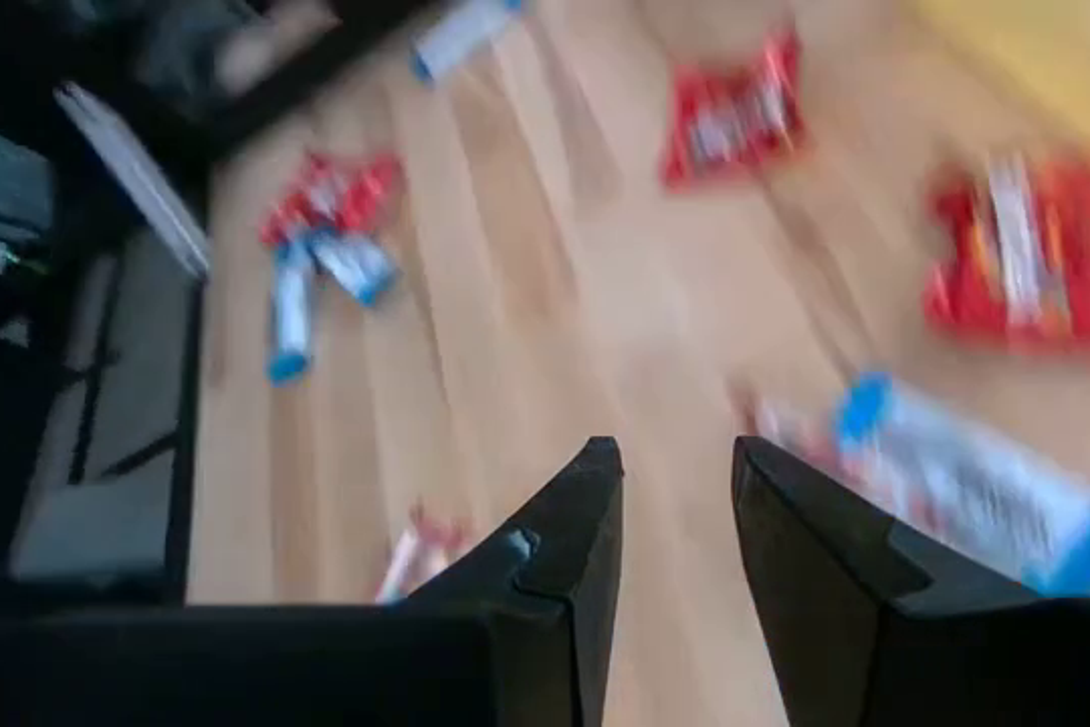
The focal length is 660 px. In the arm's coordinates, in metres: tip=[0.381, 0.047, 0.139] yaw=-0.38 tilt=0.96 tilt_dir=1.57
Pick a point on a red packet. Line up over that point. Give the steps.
Red packet: at (739, 122)
Going straight down, the gripper lands at: (858, 597)
Offset right in the picture ≈ -0.017 m
Offset up in the picture ≈ 0.215 m
Picture right, in the arm's axes = (cos(yaw), sin(yaw)) = (cos(-0.38), sin(-0.38)) = (0.929, -0.371)
Picture up, in the arm's axes = (-sin(yaw), cos(yaw)) = (0.371, 0.929)
Move = offset right × picture right + offset up × picture up = -0.017 × (0.929, -0.371) + 0.215 × (0.371, 0.929) = (0.064, 0.206) m
Target = tip + move = (0.381, 0.047) + (0.064, 0.206) = (0.445, 0.253) m
Distance to move = √(0.064² + 0.206²) = 0.216 m
Lined up before moving (within 0.02 m)? 0.216 ≥ 0.02, so no
